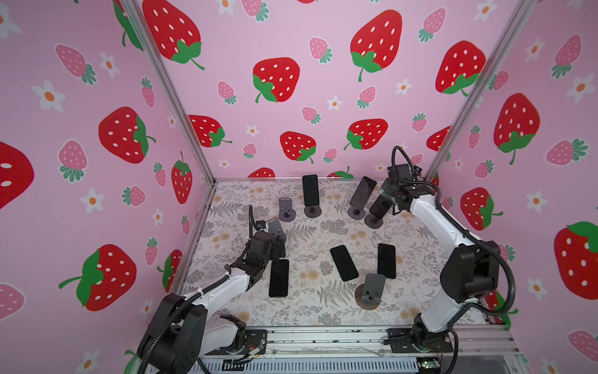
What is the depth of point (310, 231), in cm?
102.8
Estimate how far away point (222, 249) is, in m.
0.976
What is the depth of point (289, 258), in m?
0.947
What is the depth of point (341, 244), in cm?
99.0
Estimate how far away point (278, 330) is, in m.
0.787
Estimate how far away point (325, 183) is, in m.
1.222
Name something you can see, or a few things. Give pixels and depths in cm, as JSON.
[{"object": "black smartphone front stand", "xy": [346, 269], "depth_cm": 90.4}, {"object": "black smartphone", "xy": [310, 184], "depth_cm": 101.6}, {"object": "grey phone stand", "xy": [275, 225], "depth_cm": 95.1}, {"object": "grey stand wooden base", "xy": [368, 295], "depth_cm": 79.4}, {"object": "grey stand", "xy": [371, 220], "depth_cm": 107.0}, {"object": "grey stand", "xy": [353, 212], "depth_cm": 110.0}]
